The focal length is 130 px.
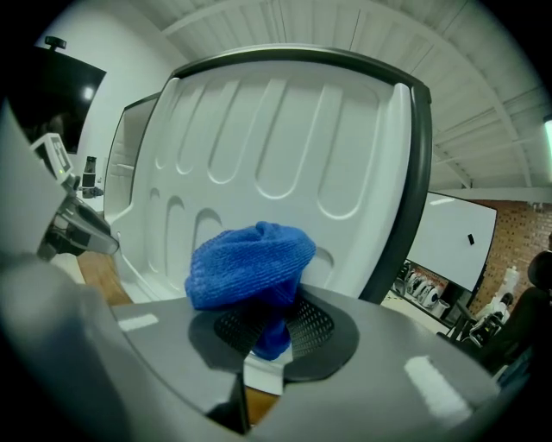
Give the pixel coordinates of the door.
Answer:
(285, 138)

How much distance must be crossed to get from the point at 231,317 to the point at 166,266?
19.8 centimetres

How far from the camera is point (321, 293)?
78 millimetres

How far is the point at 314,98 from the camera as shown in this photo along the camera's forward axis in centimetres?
10.1

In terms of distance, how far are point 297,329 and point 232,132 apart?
0.20 meters

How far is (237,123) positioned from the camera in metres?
0.12

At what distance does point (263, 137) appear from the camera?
119mm

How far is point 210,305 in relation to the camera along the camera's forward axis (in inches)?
2.24

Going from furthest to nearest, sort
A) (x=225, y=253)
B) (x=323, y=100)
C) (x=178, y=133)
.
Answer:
(x=178, y=133)
(x=323, y=100)
(x=225, y=253)

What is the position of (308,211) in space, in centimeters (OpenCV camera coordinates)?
(2.7, -0.6, 11.2)

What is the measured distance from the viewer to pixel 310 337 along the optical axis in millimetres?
68

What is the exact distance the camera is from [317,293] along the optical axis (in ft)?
0.26

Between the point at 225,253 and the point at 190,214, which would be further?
the point at 190,214

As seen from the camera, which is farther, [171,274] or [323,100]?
[171,274]

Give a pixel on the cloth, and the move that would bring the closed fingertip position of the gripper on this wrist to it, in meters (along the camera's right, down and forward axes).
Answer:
(250, 263), offset (-0.009, -0.027, -0.035)

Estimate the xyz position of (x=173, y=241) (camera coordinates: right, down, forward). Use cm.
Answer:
(-16.1, 3.5, 16.8)

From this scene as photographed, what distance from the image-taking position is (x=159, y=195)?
0.528 ft

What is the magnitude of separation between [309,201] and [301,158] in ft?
0.13

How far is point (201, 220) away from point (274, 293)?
13.2cm
